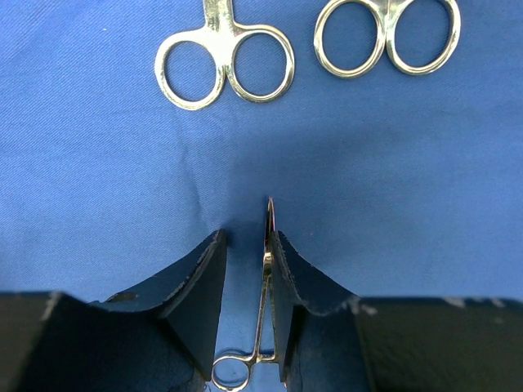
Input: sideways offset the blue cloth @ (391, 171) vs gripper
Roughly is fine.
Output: 6 cm right, more or less.
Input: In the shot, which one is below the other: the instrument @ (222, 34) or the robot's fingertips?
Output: The robot's fingertips appear below the instrument @ (222, 34) in the shot.
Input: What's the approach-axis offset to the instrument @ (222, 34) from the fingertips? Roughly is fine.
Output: 4 cm more.
